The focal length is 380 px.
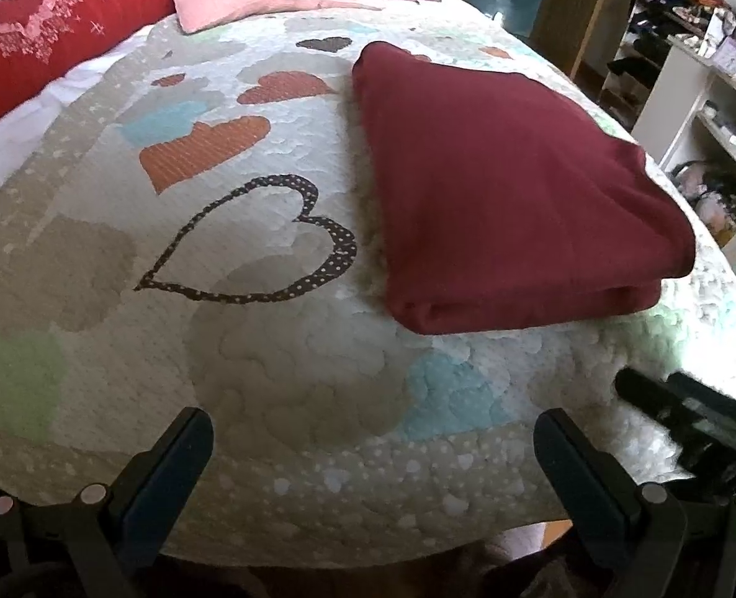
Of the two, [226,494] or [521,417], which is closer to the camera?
[226,494]

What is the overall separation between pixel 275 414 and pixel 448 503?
0.103 m

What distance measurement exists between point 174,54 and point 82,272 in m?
0.415

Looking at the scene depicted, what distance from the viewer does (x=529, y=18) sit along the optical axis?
242.3cm

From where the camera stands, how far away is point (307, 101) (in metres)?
0.322

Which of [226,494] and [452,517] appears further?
[452,517]

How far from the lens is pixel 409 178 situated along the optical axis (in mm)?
190

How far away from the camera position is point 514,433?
183mm

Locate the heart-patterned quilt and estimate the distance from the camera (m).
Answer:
[264,378], 0.174 m

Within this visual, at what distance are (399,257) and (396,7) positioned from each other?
781 millimetres

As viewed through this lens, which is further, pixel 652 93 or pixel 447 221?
pixel 652 93

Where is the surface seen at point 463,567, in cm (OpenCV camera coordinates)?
(14.3, 40.9, 46.0)

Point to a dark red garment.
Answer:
(506, 192)

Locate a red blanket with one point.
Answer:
(4, 68)

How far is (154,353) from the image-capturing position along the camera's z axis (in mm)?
171

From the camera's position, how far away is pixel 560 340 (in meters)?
0.199

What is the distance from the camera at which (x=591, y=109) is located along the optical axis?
411 mm

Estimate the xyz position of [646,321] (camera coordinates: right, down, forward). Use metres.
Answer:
(0.194, 0.015, 0.214)

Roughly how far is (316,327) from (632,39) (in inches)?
97.09

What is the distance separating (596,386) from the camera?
192mm
